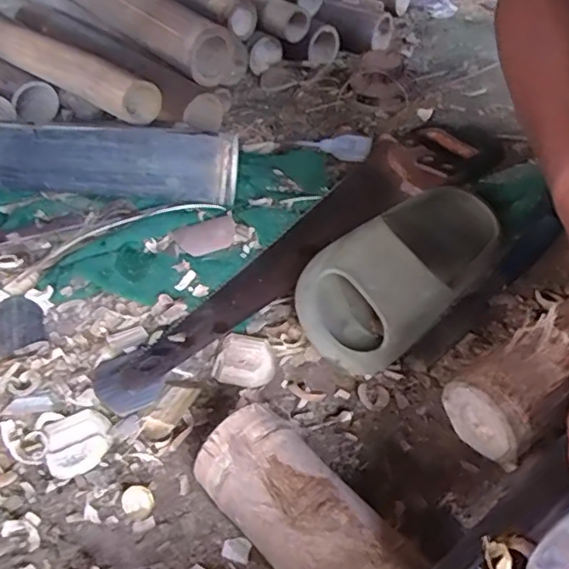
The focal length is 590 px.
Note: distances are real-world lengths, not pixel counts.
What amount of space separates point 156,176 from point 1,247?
0.163 meters

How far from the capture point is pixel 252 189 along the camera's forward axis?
66.1 centimetres

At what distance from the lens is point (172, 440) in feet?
1.457

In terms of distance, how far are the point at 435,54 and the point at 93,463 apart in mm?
797

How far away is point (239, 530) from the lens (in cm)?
40.0

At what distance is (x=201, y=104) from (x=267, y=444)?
1.532 ft

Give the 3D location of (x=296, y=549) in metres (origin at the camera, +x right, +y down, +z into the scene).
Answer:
(0.007, 0.161, 0.360)

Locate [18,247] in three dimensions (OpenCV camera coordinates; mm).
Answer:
(-254, -36, 555)

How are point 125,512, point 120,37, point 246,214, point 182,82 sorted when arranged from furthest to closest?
point 120,37 > point 182,82 > point 246,214 > point 125,512

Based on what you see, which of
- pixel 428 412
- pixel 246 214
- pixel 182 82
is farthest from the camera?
pixel 182 82

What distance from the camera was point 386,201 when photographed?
618mm

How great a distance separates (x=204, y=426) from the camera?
18.04 inches

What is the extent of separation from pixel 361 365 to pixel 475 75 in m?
0.591

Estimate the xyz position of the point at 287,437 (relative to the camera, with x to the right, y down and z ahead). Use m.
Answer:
(0.002, 0.104, 0.402)

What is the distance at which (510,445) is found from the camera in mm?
393

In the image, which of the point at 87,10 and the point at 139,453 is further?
the point at 87,10

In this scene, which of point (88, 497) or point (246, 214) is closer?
point (88, 497)

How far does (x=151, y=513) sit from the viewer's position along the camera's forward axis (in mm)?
411

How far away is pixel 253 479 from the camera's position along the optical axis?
38.7 centimetres

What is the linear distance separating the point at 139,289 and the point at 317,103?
1.410ft

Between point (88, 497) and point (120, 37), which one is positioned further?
point (120, 37)

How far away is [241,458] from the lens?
39.4 cm

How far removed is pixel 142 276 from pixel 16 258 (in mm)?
118
